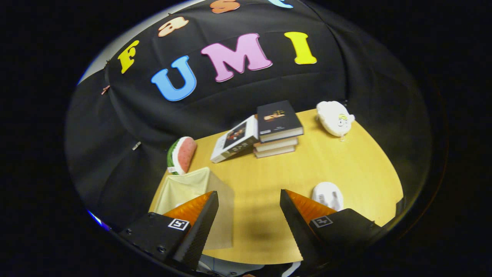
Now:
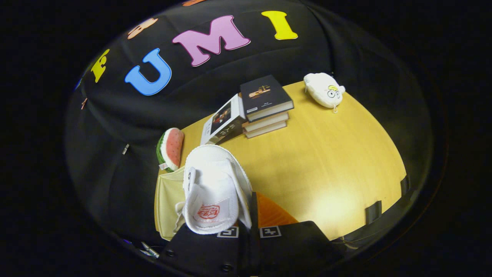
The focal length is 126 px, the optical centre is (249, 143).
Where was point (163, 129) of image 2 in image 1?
[178, 136]
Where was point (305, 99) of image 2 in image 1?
[315, 127]
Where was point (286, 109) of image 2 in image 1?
[296, 134]
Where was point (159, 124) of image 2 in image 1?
[175, 130]
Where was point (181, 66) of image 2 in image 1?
[206, 78]
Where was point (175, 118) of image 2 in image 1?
[192, 127]
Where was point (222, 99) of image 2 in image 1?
[239, 118]
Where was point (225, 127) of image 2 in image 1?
[238, 144]
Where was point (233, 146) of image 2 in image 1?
[242, 163]
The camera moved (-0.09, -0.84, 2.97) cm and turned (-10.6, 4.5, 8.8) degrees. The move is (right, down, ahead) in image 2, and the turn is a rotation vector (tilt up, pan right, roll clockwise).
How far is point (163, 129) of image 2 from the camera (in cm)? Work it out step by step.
Same point in image 1: (178, 136)
Lens distortion: too large to triangulate
Depth: about 76.8 cm
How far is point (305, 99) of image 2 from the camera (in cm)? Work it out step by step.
Same point in image 1: (315, 127)
Lens distortion: too large to triangulate
Depth: about 50.2 cm
